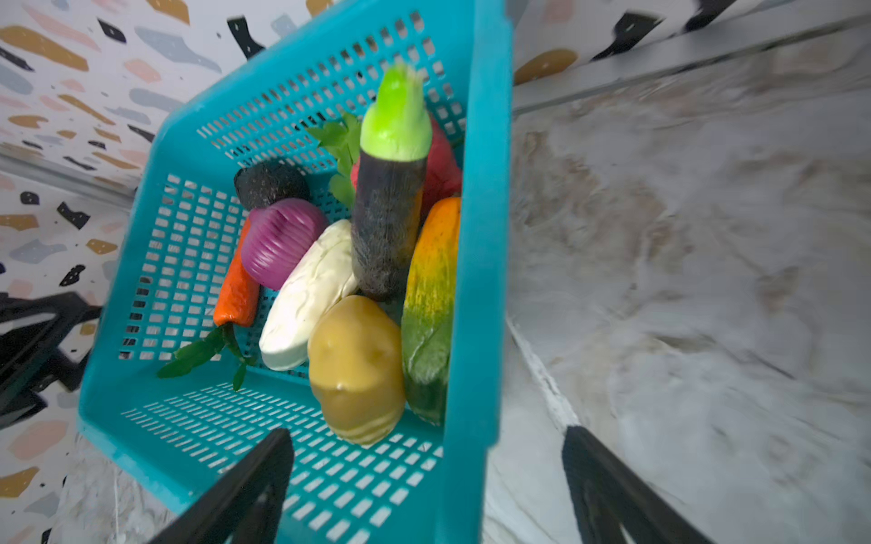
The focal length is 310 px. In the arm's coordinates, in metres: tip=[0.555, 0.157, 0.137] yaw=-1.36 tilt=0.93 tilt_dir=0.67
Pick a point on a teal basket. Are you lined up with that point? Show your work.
Teal basket: pixel (400, 490)
Where the gripper would land if it went straight down: (515, 413)
Offset right in the image ≈ -0.042 m
Offset up in the image ≈ -0.029 m
Image right, in the arm's axes = (cos(yaw), sin(yaw)) = (cos(-1.36), sin(-1.36)) = (0.209, -0.978)
Image up, in the arm's axes = (-sin(yaw), cos(yaw)) = (0.978, 0.209)
Move = offset right · image right + offset up · image up = -0.042 · (0.209, -0.978) + (-0.029) · (0.978, 0.209) = (-0.037, 0.035) m
Goal = tip + move = (0.555, 0.157) + (-0.037, 0.035) = (0.518, 0.192) m
Length of the move = √((-0.037)² + 0.035²) = 0.051 m
Lined up (within 0.02 m)? 0.051 ≥ 0.02, so no
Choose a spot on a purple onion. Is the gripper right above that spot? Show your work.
Purple onion: pixel (288, 225)
Where the gripper would land if it went straight down: (515, 413)
Offset right in the image ≈ -0.145 m
Offset up in the image ≈ 0.124 m
Image right, in the arm's axes = (cos(yaw), sin(yaw)) = (cos(-1.36), sin(-1.36)) = (0.209, -0.978)
Image up, in the arm's axes = (-sin(yaw), cos(yaw)) = (0.978, 0.209)
Move = offset right · image right + offset up · image up = -0.145 · (0.209, -0.978) + 0.124 · (0.978, 0.209) = (0.091, 0.168) m
Goal = tip + move = (0.555, 0.157) + (0.091, 0.168) = (0.646, 0.325) m
Length of the move = √(0.091² + 0.168²) = 0.191 m
Lined up (within 0.02 m)? 0.191 ≥ 0.02, so no
